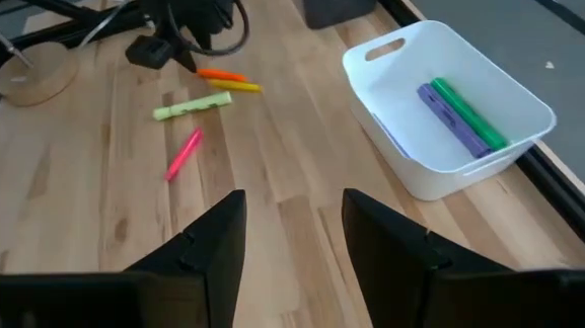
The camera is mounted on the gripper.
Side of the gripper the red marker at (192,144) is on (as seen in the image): left
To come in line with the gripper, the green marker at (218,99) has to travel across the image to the right.
